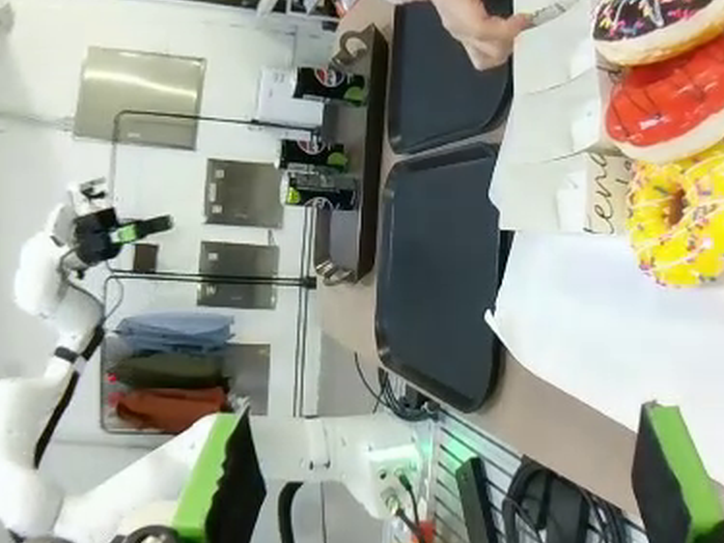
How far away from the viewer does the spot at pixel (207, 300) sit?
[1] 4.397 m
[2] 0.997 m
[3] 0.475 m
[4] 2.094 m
[1]
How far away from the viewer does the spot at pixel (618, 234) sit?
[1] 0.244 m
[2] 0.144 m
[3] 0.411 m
[3]
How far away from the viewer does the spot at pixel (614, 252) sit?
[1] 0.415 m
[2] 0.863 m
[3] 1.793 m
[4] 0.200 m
[1]
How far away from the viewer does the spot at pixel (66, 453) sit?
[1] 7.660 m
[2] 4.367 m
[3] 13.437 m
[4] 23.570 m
[2]
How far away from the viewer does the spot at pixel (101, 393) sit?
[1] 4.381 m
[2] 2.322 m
[1]
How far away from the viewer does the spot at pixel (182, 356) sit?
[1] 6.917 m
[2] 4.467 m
[2]
